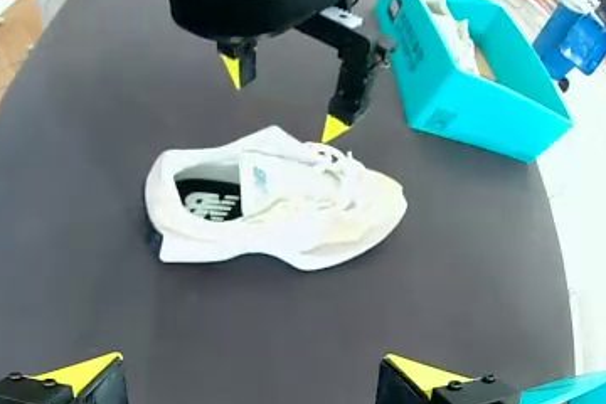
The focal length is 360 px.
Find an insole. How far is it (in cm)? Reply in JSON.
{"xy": [214, 201], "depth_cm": 36.0}
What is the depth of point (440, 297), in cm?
40.2
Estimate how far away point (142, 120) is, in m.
0.439
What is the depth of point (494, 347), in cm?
38.5
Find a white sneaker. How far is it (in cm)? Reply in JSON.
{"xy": [285, 197], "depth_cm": 31.6}
